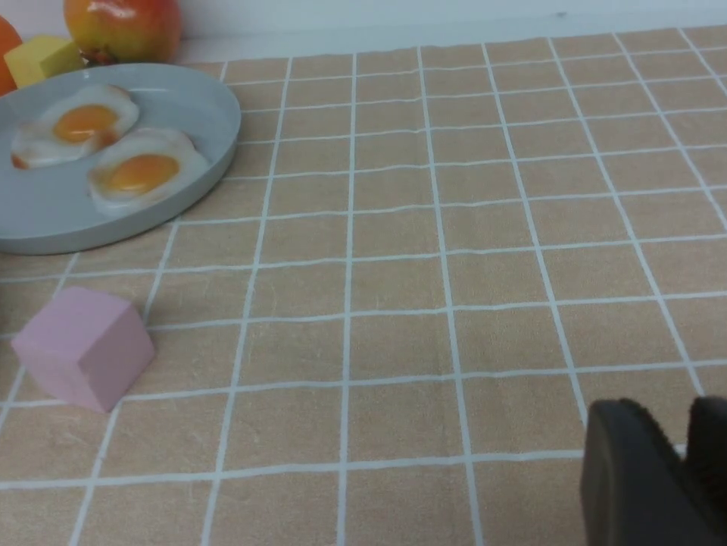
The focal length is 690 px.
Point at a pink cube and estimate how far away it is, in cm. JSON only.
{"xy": [83, 346], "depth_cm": 26.7}
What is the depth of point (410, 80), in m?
0.477
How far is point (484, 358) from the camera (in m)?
0.293
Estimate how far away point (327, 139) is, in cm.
42.9
